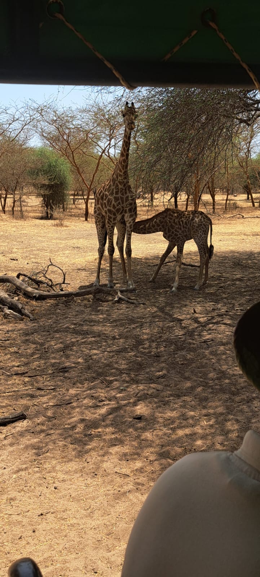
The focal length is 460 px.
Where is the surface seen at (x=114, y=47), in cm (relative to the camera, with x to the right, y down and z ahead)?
(-7, -108, 206)

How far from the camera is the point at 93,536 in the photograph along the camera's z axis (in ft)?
7.95

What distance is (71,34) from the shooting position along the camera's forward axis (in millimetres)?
1959

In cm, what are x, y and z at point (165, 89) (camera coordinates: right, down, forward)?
(56, -315, 728)

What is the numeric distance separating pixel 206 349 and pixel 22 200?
21307 mm

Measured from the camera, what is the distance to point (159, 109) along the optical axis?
24.7ft

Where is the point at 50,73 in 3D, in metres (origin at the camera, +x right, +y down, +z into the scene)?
(-0.35, -0.94, 2.02)

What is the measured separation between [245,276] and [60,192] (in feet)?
58.6

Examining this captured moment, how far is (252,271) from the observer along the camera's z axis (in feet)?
30.5

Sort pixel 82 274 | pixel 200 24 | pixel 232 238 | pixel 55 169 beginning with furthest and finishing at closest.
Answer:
pixel 55 169, pixel 232 238, pixel 82 274, pixel 200 24

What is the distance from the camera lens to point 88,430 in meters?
3.51

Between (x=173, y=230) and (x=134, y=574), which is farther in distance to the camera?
(x=173, y=230)

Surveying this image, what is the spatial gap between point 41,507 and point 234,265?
8094 millimetres

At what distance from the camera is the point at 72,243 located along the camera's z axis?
44.5 ft

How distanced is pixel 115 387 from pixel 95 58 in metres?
2.94

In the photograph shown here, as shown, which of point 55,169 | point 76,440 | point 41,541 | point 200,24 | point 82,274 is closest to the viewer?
point 200,24

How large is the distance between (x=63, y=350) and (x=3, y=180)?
20.4 metres

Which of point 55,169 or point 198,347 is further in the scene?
point 55,169

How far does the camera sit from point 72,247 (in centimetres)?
1284

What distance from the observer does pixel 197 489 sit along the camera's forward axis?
61 centimetres

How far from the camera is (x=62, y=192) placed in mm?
25047

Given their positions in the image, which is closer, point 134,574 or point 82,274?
point 134,574

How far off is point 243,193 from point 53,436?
5373 centimetres
